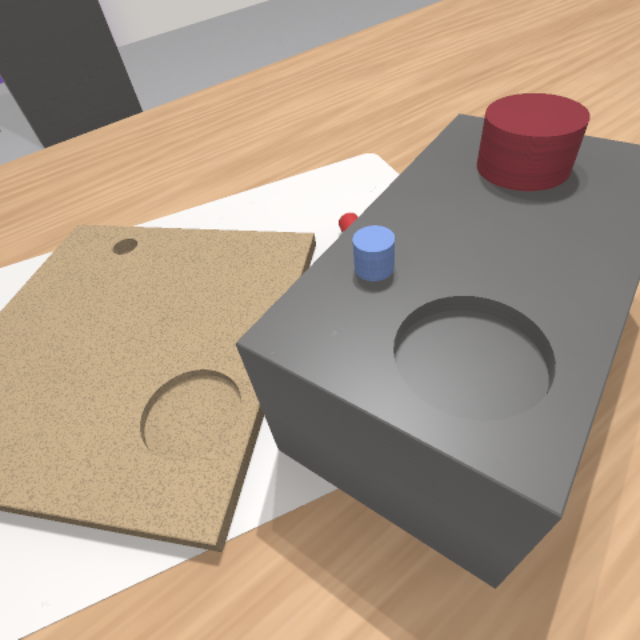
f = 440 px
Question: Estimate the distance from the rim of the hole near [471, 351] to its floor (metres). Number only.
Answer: 0.007

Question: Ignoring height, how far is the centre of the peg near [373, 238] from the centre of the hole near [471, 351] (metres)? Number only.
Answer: 0.048

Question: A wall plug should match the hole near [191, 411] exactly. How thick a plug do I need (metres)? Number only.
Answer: 0.048

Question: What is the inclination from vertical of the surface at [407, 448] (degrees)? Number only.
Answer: 0

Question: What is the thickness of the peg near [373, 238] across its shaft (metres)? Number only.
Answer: 0.014

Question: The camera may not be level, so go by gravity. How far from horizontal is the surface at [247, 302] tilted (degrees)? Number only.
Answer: 0

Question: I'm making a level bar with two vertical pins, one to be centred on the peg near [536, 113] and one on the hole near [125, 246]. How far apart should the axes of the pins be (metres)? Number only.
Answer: 0.239

